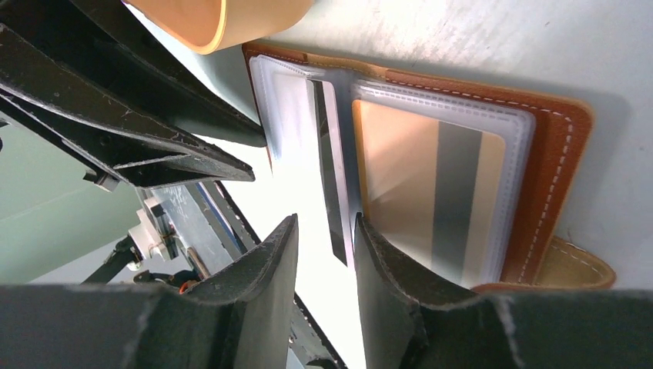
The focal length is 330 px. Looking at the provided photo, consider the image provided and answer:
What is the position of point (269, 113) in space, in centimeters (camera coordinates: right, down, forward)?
(-3.1, -3.7, 17.2)

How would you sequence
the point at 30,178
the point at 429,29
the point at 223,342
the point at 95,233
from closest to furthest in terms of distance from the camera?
the point at 223,342
the point at 429,29
the point at 30,178
the point at 95,233

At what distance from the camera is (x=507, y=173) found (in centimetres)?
8.6

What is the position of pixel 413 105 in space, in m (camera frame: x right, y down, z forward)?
(0.025, -0.024, 0.099)

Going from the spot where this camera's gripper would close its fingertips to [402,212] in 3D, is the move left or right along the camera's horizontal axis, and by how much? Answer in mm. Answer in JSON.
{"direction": "right", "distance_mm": 29}

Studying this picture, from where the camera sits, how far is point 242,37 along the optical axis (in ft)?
0.363

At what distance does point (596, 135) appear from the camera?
0.252ft

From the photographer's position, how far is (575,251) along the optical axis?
9.2cm

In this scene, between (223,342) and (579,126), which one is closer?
(223,342)

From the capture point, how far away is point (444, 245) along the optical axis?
4.55 inches

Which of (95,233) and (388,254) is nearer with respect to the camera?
(388,254)

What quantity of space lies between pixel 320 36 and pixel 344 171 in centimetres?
5.5

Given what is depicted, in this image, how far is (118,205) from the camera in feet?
5.650

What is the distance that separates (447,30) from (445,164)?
0.124ft

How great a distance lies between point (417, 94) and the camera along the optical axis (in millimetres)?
97

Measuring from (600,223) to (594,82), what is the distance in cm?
3.6

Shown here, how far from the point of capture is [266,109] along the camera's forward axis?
0.571ft

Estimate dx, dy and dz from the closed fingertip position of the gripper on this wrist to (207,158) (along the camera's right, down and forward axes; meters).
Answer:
(-0.063, -0.031, 0.027)

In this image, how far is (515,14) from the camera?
3.08 inches

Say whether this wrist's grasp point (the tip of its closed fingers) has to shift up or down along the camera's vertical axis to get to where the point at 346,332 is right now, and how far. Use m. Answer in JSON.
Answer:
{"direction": "down", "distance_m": 0.098}

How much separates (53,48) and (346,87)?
14.3cm

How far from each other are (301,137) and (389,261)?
0.274 ft

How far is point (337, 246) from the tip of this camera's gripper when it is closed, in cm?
2.9

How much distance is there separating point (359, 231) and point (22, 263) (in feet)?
7.131

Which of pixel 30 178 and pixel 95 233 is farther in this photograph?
pixel 95 233

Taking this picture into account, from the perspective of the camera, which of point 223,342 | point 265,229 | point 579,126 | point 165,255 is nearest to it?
point 223,342

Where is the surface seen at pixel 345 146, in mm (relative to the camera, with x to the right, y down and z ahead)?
(6, -15, 131)
